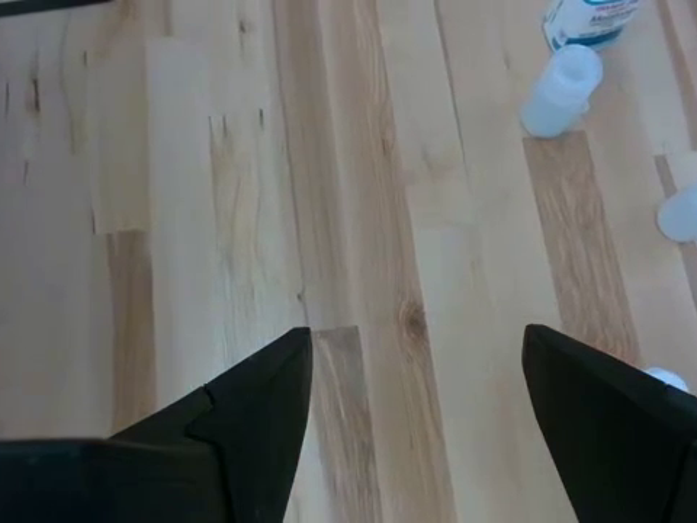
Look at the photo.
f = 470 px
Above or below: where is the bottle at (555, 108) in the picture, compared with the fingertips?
Above.
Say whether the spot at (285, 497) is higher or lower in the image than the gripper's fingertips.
Lower.
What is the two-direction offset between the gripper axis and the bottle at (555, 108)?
Right 10.3 cm; up 4.9 cm.
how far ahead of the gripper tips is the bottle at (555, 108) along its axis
21.7 cm.
